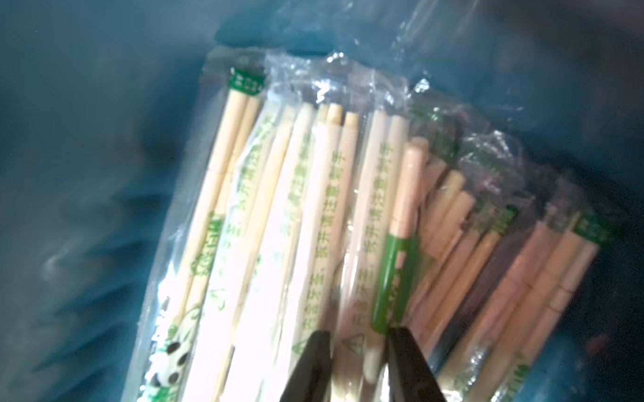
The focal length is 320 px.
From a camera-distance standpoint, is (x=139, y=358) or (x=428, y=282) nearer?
(x=428, y=282)

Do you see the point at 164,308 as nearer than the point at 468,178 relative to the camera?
No

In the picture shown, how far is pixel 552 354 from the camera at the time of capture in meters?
0.093

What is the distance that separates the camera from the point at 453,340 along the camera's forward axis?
0.096 meters

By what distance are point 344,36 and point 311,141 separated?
28 mm

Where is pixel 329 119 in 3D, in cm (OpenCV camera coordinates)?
(0.2, -2.2, 8.7)

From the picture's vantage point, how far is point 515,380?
9.2 cm

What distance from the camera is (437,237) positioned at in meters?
0.089

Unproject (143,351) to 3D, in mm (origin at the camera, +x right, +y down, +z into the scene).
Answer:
(-57, 45, 115)

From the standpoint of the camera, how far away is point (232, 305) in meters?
0.102

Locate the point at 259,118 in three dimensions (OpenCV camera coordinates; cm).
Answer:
(-1.7, -2.2, 9.1)

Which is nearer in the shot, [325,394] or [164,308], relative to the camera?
[325,394]

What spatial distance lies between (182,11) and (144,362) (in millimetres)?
100

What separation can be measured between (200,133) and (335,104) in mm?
40

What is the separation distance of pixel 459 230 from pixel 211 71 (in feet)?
0.269

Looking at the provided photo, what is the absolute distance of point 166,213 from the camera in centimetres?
10.5

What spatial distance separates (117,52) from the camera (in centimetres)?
7.1

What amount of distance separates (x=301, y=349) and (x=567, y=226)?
0.274ft

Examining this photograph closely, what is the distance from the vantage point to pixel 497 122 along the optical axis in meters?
0.082

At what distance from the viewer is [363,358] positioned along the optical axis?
94 millimetres
